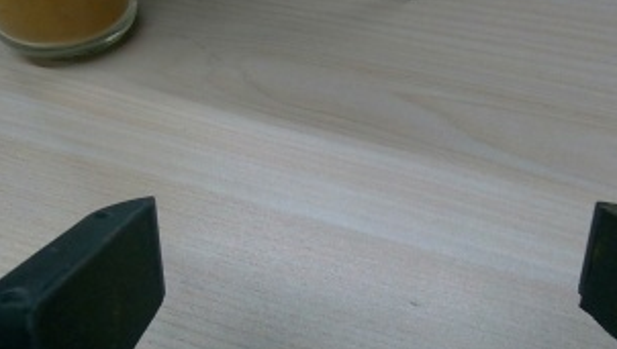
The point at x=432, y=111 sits 0.248 metres from the camera.
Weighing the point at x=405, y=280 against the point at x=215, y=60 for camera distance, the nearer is the point at x=405, y=280.
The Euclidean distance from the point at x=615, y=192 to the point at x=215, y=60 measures 0.233 metres.
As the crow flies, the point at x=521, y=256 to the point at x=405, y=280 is 0.053 metres.
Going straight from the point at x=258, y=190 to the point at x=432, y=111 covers 0.109 metres.
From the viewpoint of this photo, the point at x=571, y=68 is 0.273 metres away.
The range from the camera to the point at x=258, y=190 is 0.211 metres.
